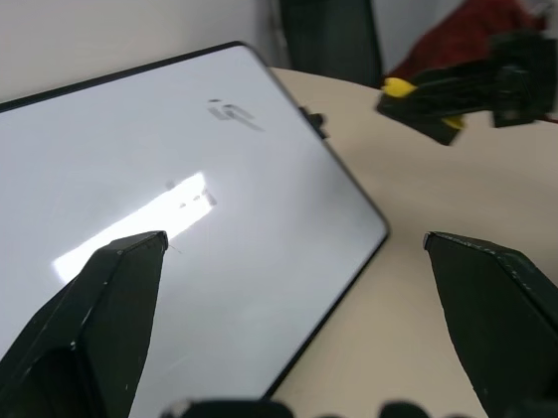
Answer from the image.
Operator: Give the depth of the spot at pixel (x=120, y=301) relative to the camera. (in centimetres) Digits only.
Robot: 7.2
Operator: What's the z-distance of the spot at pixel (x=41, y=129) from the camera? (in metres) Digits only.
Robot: 0.199
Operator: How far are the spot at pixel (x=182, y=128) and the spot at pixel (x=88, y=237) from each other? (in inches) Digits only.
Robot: 3.8
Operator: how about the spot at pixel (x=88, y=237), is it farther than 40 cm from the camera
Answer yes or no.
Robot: no
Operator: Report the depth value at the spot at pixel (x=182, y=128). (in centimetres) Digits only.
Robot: 25.1
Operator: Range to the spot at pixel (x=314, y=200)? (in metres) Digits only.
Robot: 0.293
